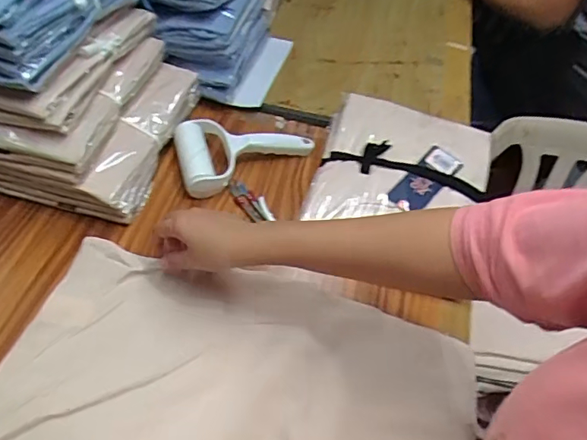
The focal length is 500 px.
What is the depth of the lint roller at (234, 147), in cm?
68.7
